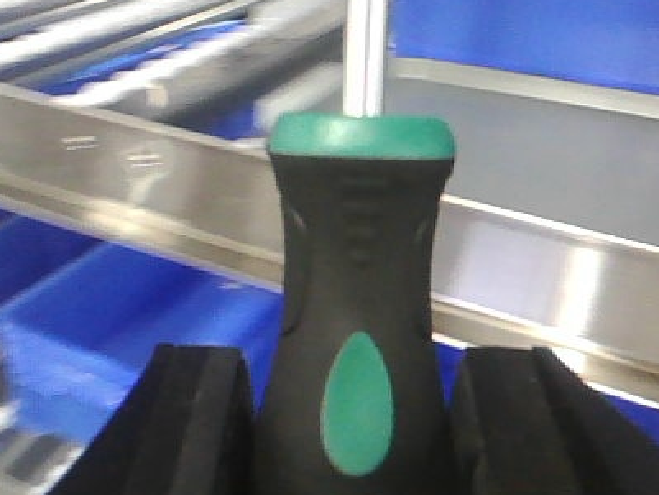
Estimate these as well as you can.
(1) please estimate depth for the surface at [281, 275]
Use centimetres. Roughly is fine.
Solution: 51
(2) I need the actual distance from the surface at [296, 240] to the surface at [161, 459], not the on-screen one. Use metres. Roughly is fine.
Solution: 0.03
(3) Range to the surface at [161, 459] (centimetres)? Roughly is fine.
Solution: 9
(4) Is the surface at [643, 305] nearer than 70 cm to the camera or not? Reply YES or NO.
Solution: YES
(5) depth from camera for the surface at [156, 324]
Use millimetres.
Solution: 1356
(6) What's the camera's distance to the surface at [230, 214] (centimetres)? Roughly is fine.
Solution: 53
